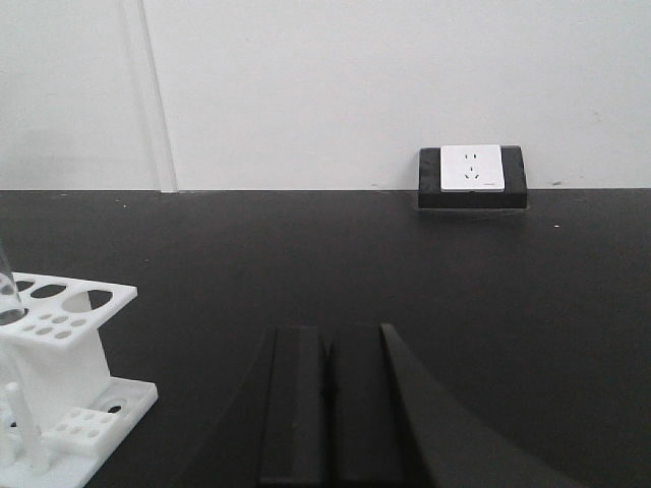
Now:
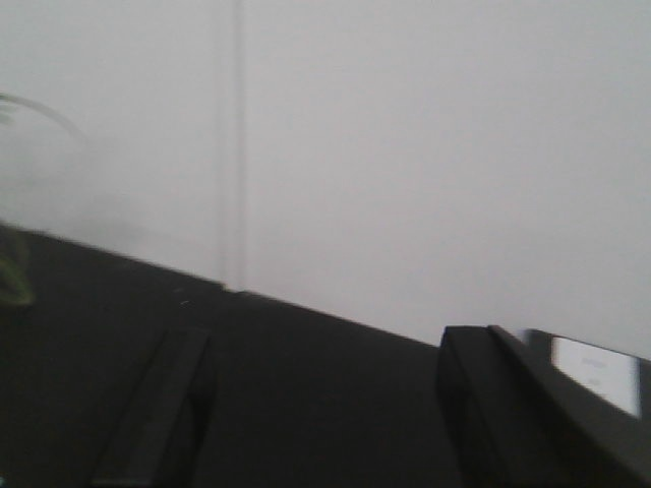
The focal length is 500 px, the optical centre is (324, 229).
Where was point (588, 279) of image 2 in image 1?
[458, 96]
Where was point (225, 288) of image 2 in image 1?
[161, 191]
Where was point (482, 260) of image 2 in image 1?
[374, 104]
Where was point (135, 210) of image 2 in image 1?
[60, 141]
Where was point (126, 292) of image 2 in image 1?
[69, 208]
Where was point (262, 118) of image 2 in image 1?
[158, 19]
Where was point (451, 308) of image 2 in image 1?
[359, 154]
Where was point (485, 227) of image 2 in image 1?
[370, 72]
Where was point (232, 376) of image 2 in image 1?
[181, 236]
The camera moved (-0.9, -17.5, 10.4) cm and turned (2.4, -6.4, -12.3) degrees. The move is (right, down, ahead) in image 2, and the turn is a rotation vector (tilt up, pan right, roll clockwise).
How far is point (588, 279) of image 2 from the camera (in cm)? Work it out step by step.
Match in image 1: (458, 96)
Lens distortion: small
Corrected for the turn = (458, 96) rotated by (-2.4, 6.4, 12.3) degrees = (542, 152)
Disparity in y = 152 − 279 = -127 px
Pixels from centre = 152 − 229 = -77 px
Depth = (focal length × move down − pixels from centre × move ahead) ÷ disparity = (500 × (-17.5) − (-77) × 10.4) ÷ (-127) = (-8750 − (-800.8)) ÷ (-127) = -7949.2 ÷ (-127) = 62.6 cm
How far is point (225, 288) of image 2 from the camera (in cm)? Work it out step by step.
Match in image 1: (161, 191)
Lens distortion: small
Corrected for the turn = (161, 191) rotated by (-2.4, 6.4, 12.3) degrees = (230, 186)
Disparity in y = 186 − 288 = -102 px
Pixels from centre = 186 − 229 = -43 px
Depth = (focal length × move down − pixels from centre × move ahead) ÷ disparity = (500 × (-17.5) − (-43) × 10.4) ÷ (-102) = (-8750 − (-447.2)) ÷ (-102) = -8302.8 ÷ (-102) = 81.4 cm
